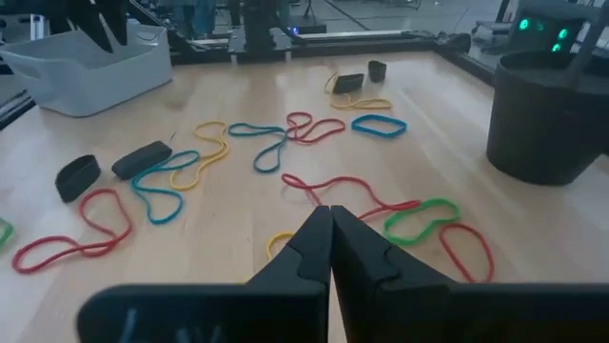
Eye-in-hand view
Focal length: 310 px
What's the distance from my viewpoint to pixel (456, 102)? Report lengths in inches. 17.7 inches
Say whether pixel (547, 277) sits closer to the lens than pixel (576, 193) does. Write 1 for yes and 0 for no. 1
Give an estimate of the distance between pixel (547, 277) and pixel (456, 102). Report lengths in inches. 11.7 inches
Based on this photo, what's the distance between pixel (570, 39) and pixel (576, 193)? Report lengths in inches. 136.8 inches
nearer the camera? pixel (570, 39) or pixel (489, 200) pixel (489, 200)
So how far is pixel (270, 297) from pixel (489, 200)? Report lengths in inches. 11.8 inches
